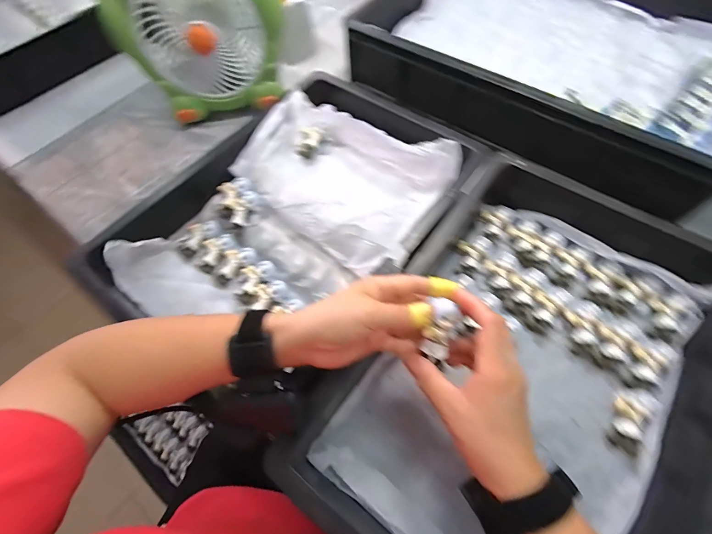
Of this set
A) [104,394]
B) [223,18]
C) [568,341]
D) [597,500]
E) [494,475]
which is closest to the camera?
[494,475]

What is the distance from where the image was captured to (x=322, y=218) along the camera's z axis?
0.426 meters

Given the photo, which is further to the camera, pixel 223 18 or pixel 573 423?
pixel 223 18

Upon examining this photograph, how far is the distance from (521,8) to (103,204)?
888 millimetres

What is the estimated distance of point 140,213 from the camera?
0.431 meters

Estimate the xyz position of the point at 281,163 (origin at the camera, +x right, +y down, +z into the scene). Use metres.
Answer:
(-0.112, -0.155, 0.501)

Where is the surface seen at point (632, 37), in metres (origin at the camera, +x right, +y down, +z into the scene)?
(0.478, -0.397, 0.576)

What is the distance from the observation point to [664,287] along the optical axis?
0.406m

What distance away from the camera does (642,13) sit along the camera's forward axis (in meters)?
0.596

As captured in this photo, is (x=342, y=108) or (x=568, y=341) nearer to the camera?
(x=568, y=341)

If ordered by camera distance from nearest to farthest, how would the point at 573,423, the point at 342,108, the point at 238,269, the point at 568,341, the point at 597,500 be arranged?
the point at 597,500 → the point at 573,423 → the point at 568,341 → the point at 238,269 → the point at 342,108

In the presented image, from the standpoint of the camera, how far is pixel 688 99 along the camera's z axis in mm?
491

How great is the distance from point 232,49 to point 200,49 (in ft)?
0.178

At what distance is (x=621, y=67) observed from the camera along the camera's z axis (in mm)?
551

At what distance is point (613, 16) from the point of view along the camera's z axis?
0.609 meters

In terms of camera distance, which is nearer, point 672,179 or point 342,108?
point 672,179

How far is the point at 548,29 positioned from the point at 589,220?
42.2 centimetres

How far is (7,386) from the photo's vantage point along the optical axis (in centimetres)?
25.0

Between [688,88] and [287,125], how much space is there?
0.607 metres

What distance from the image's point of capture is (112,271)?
412 mm

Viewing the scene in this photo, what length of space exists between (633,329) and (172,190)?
60.4 centimetres

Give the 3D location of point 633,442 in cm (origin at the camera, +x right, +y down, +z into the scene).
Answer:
(28.6, 18.2, 34.4)

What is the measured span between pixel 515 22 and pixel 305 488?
0.821 metres
